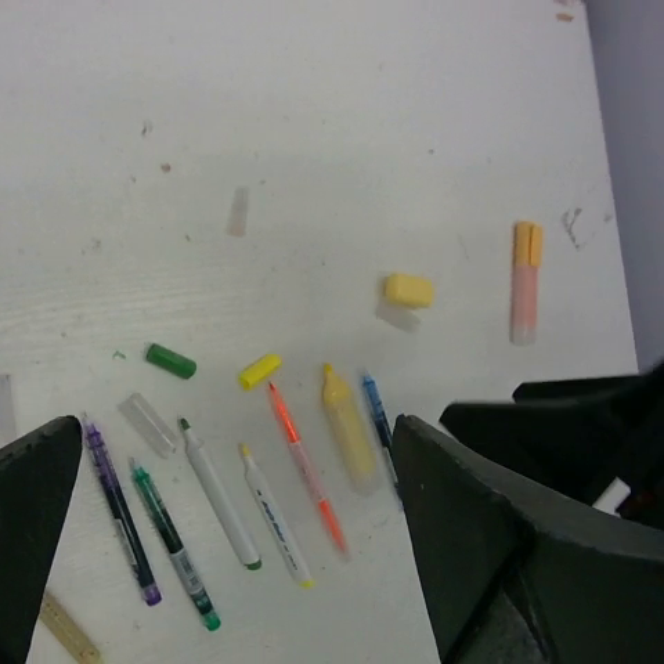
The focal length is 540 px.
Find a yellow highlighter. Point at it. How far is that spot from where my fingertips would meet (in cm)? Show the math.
Where the fingertips would meet: at (244, 425), depth ≈ 14.8 cm
Yellow highlighter: at (340, 407), depth ≈ 39.6 cm
Forward = object depth − fingertip depth = 39.6 − 14.8 = 24.8 cm
Right of the fingertips ≈ 5.7 cm
Down from the fingertips ≈ 2.8 cm
Straight-line distance = √(forward² + right² + down²) = √(24.8² + 5.7² + 2.8²) = 25.6 cm
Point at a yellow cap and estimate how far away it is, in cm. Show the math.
Location: (267, 365)
Edge pixels: (241, 383), (279, 355)
Span in pixels = √((279 − 241)² + (383 − 355)²) = 47 px
True span ≈ 3.3 cm
Distance from the camera = focal length × true span ÷ span in pixels = 540 × 3.3 ÷ 47 = 37.9 cm
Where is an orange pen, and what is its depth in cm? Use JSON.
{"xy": [313, 483], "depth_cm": 38.3}
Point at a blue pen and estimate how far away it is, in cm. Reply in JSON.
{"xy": [378, 415], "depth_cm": 41.8}
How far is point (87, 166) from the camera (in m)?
0.328
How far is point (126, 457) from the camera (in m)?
0.326
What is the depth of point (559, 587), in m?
0.069
